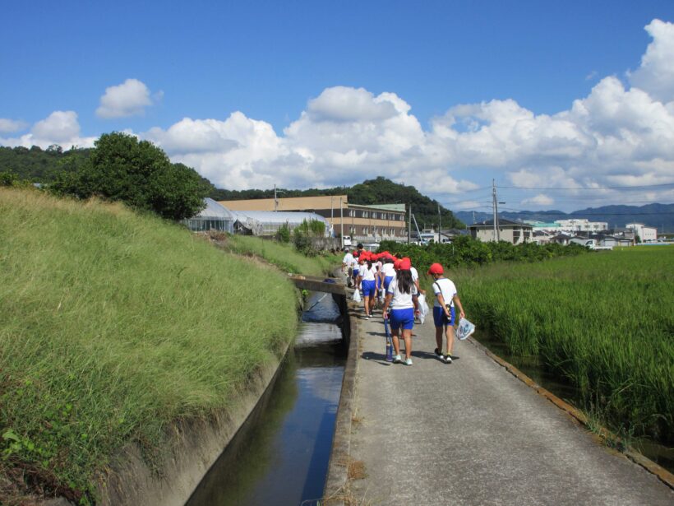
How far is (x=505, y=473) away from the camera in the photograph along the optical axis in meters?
5.21

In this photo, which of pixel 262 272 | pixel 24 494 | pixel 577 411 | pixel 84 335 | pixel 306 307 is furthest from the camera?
pixel 306 307

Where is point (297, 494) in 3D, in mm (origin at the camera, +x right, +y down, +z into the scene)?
(-444, 2691, 6578)

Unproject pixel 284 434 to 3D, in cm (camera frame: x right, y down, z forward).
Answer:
(-77, 267, 873)

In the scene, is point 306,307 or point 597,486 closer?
point 597,486

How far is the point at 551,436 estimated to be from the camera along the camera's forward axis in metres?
6.16

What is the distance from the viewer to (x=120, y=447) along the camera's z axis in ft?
15.9

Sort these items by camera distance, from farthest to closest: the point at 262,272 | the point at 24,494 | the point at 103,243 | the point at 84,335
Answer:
the point at 262,272
the point at 103,243
the point at 84,335
the point at 24,494

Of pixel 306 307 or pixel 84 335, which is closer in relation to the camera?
pixel 84 335

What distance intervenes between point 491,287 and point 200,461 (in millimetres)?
13088

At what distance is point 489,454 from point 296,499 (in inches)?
86.8

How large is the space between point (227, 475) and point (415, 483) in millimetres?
2852

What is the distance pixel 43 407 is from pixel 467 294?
14784mm

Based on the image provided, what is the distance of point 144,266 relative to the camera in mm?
10578

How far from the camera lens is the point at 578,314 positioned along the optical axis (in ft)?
39.5

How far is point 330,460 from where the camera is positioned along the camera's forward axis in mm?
5660

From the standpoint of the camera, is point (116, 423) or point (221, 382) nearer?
point (116, 423)

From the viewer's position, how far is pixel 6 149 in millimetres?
55781

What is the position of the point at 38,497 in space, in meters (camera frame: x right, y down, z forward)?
(-1.97, 1.61, 3.90)

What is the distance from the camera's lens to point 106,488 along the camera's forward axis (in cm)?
447

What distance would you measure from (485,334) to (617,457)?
31.4 feet

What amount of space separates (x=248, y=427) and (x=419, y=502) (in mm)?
4506

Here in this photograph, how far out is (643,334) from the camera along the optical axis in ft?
30.9
